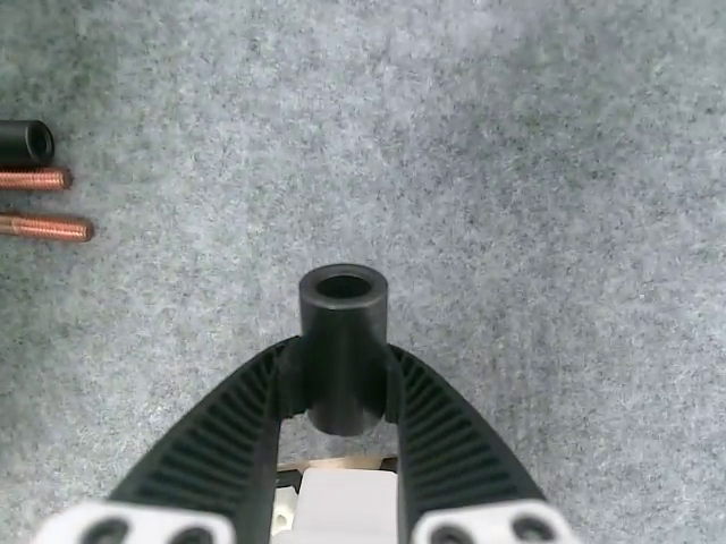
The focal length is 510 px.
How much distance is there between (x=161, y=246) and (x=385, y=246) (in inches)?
3.94

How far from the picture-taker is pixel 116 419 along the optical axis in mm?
240

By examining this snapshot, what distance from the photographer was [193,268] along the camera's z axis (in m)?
0.231

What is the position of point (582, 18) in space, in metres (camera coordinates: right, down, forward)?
(0.088, -0.107, 0.217)

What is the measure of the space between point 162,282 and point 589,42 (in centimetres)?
21.4

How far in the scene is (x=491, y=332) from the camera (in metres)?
0.236

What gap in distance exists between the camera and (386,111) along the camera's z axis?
0.222 m

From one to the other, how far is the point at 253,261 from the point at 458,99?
115 mm

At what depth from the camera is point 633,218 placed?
0.752 ft

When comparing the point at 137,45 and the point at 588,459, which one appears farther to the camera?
the point at 588,459

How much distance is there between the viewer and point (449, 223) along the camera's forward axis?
0.229 meters

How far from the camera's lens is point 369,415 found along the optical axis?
125 mm

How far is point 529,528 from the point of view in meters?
0.077

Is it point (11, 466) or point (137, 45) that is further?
point (11, 466)

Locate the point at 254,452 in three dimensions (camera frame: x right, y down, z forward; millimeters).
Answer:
(-21, 32, 92)

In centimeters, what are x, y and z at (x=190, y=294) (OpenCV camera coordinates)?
(-8.3, 1.0, 23.3)

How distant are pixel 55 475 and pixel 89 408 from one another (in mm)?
39

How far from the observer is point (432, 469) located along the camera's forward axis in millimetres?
89

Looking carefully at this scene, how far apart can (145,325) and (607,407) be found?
0.714 ft

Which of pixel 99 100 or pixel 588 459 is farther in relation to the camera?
pixel 588 459

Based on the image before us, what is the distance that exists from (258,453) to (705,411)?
23.4 cm
